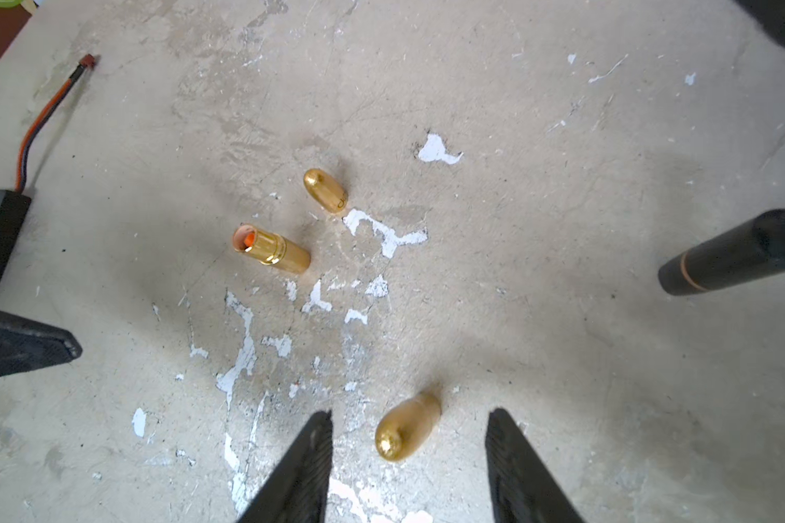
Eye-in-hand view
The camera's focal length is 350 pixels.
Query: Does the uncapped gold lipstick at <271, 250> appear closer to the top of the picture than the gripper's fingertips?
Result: yes
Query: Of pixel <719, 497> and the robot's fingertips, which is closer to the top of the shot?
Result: the robot's fingertips
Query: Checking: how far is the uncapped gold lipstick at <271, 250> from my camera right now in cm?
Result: 20.7
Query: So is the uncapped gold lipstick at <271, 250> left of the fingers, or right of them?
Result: left
